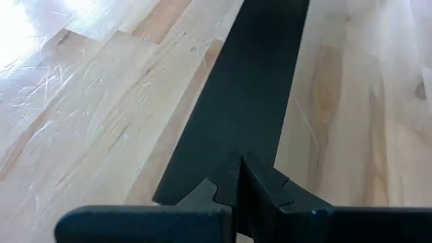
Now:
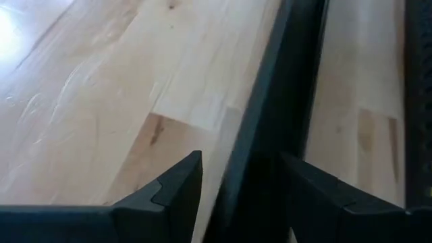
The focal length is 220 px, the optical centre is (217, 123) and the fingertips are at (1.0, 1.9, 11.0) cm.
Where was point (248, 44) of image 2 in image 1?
out of view
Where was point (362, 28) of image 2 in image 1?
out of view
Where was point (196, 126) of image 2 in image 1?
[92, 38]
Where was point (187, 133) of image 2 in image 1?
[84, 41]
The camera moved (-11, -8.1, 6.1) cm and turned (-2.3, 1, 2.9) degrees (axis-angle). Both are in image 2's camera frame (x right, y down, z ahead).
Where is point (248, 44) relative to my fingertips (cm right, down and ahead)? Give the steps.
In image 1: out of view, so can't triangulate
Depth ≈ 16.6 cm
Right of the camera = (x − centre x) × depth / focal length = (248 − 217) × 16.6 / 220 = 2.3 cm
Down from the camera = (y − centre y) × depth / focal length = (44 − 123) × 16.6 / 220 = -6.0 cm
From the fingertips = (right, down, depth) − fingertips = (2.3, -6.0, 16.6) − (1.0, 1.9, 11.0) = (1.3, -7.9, 5.6) cm
Between the fingers? no
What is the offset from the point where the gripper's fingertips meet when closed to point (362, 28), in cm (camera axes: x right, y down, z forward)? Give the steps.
In image 1: out of view, so can't triangulate
Depth ≈ 19.2 cm
Right of the camera ≈ 12.8 cm
Down from the camera ≈ -8.5 cm
From the fingertips = (right, down, depth) − fingertips = (12.8, -8.5, 19.2) − (1.0, 1.9, 11.0) = (11.8, -10.4, 8.2) cm
Between the fingers? no
